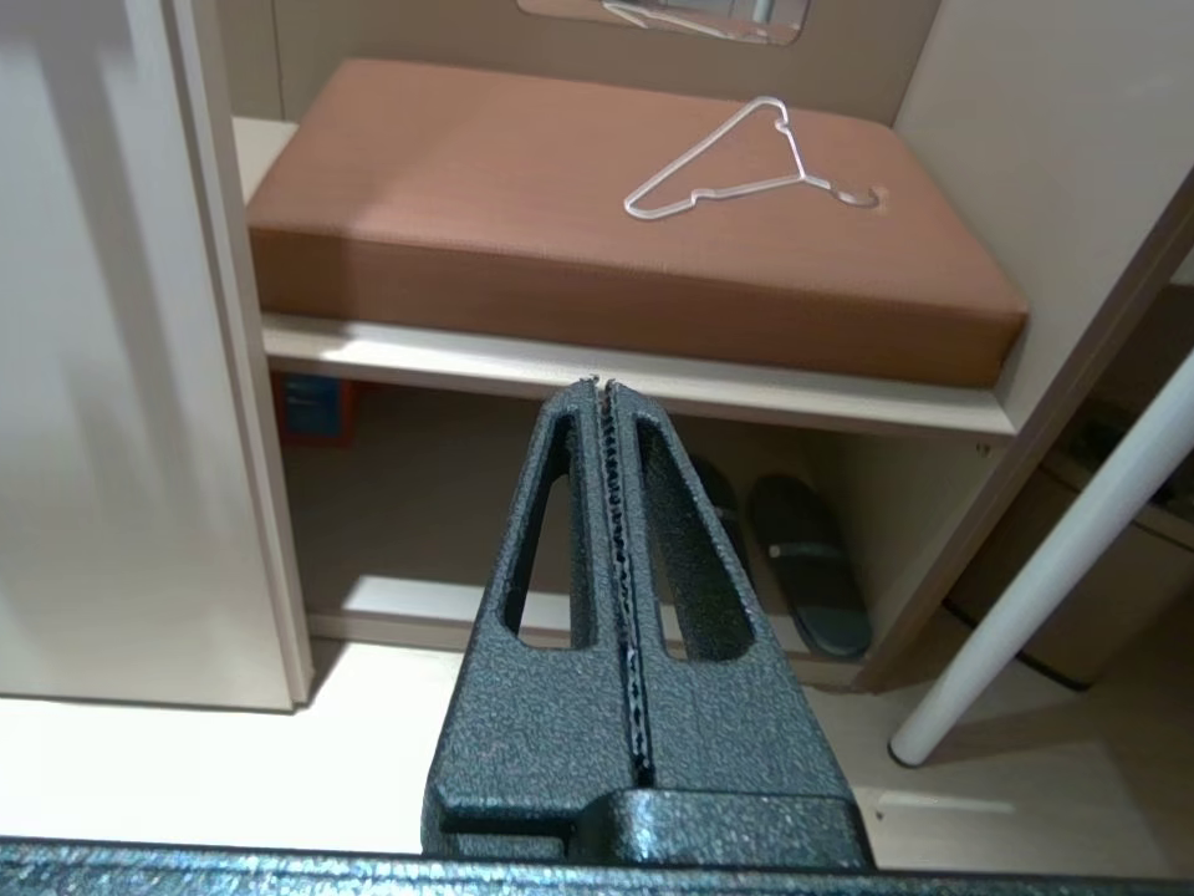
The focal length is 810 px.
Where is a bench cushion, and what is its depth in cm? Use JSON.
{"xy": [595, 210], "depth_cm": 71.8}
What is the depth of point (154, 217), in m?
0.499
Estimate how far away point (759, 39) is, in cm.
94.7
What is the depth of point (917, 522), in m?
0.828
